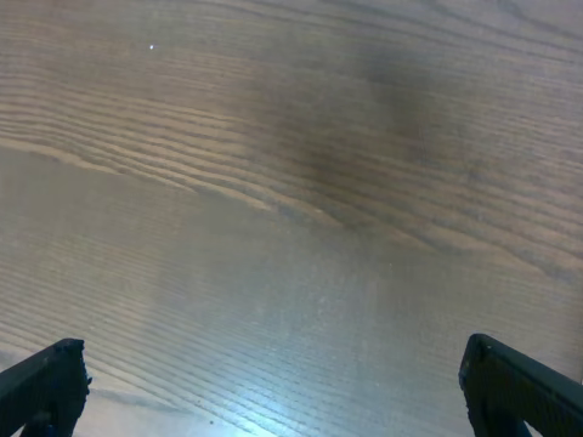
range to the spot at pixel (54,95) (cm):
39.5
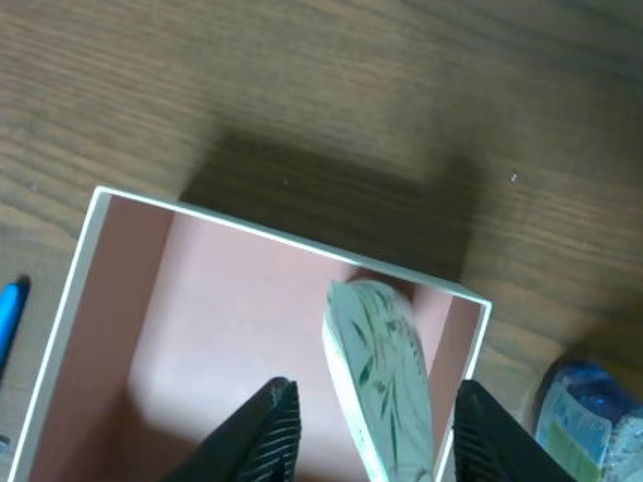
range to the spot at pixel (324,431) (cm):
31.3
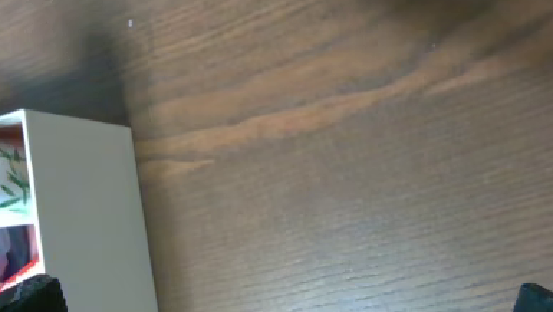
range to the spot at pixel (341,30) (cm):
28.6
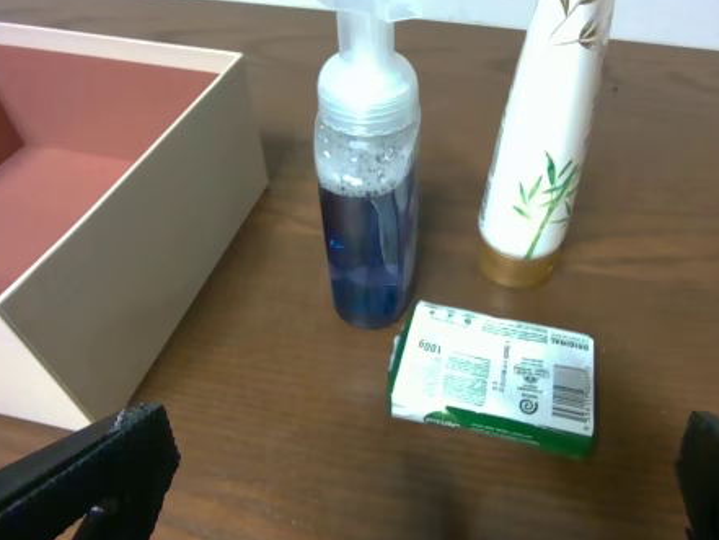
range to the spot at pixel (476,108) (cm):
43.1
